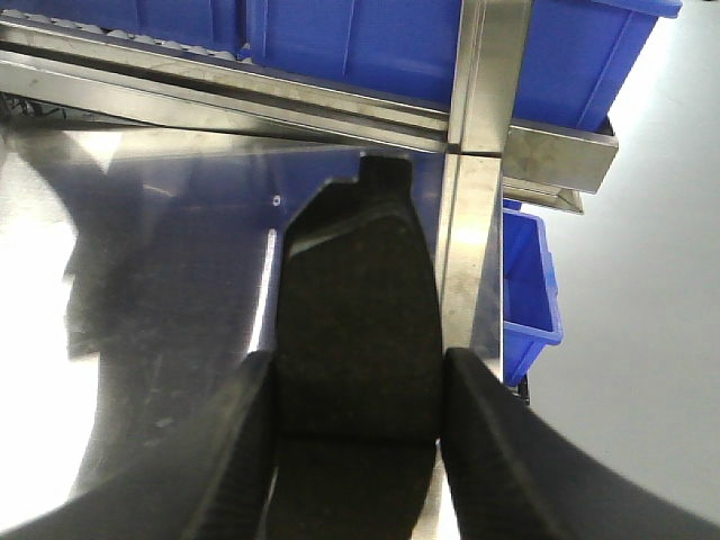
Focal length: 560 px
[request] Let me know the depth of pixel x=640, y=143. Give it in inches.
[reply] 87.3 in
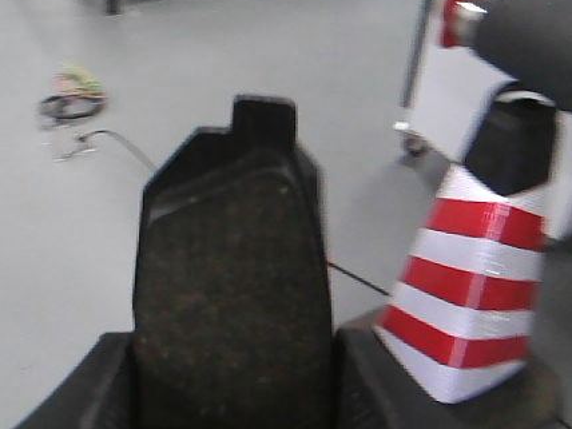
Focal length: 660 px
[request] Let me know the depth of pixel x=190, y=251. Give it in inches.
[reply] 4.9 in
